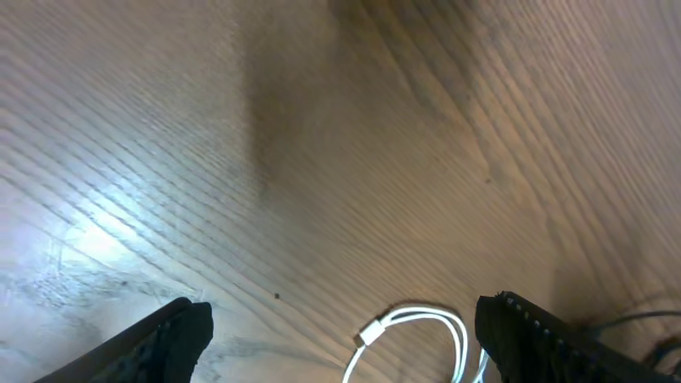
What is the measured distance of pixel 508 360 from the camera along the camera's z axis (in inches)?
3.26

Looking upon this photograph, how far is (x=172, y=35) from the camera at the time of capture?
17.7cm

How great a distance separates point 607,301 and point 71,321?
437mm

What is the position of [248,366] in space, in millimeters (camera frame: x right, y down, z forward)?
(-64, 117, 231)

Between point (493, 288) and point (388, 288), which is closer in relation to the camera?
point (388, 288)

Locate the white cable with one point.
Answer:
(416, 316)

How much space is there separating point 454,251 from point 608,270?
0.595 feet

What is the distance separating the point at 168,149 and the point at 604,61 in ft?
1.061

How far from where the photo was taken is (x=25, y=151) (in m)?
0.169

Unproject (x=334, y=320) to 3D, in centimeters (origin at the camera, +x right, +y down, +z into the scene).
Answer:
(-0.6, 9.1, 24.4)

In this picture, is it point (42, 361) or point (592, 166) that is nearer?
point (42, 361)

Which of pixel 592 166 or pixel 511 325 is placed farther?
pixel 592 166

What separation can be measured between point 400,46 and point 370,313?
0.605ft

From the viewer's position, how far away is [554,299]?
312 millimetres

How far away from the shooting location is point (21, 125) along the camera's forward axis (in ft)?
0.545

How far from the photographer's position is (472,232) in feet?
0.871

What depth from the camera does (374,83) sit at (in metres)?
0.216

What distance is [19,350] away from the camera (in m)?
0.186
